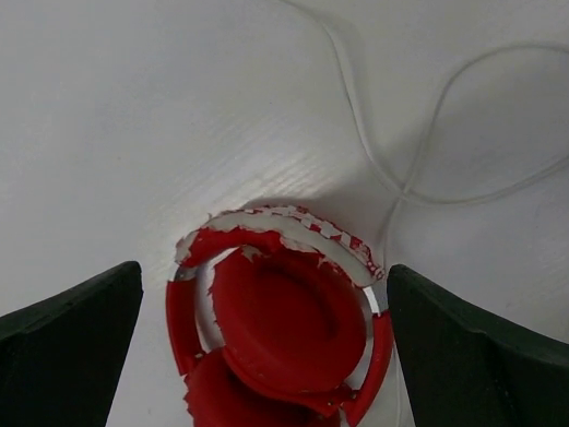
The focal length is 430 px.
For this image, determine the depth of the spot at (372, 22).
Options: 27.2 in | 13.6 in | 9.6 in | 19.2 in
9.6 in
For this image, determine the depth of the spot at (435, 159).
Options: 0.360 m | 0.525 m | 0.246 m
0.246 m
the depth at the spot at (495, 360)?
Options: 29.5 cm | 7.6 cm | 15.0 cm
7.6 cm
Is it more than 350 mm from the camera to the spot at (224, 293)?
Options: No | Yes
No
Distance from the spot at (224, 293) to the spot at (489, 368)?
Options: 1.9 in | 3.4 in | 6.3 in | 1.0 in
6.3 in
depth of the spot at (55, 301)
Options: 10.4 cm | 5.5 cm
10.4 cm
